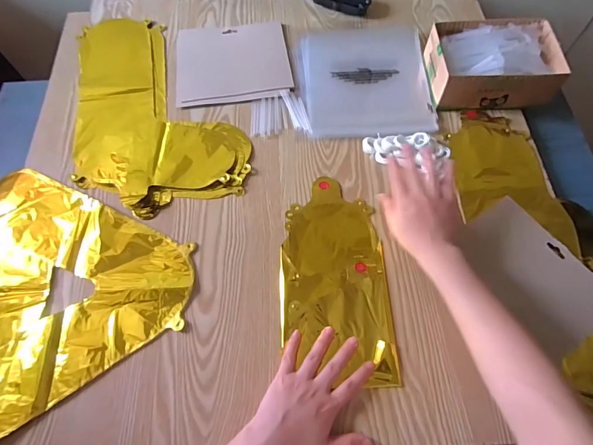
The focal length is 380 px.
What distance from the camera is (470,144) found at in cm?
58.5

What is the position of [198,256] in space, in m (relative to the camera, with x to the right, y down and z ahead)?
(-0.136, 0.047, 0.525)

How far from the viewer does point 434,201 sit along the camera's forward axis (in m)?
0.483

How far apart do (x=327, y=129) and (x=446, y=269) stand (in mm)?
294

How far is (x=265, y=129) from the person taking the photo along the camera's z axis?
0.615 metres

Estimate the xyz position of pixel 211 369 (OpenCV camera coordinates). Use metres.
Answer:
(-0.104, 0.181, 0.463)

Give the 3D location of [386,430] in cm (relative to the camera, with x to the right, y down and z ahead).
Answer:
(10.3, 23.8, 43.0)

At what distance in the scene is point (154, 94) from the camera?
2.142 ft

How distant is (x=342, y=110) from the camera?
0.630 meters

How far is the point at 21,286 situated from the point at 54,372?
129 millimetres

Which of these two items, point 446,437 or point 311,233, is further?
point 311,233

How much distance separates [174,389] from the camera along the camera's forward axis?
0.453m

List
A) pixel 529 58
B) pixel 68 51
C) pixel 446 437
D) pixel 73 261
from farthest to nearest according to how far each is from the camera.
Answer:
pixel 68 51 → pixel 529 58 → pixel 73 261 → pixel 446 437

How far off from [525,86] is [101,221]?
663 mm

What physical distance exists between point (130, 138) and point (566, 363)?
2.252 feet

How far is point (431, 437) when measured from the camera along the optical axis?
0.427m

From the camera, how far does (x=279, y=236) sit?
0.536 meters

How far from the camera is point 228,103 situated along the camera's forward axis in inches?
25.38

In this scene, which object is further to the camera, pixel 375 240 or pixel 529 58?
pixel 529 58

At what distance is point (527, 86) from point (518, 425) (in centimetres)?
47.4

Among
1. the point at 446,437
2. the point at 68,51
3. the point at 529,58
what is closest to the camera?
the point at 446,437

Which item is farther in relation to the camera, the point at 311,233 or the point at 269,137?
the point at 269,137

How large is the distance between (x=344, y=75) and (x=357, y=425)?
0.541 meters
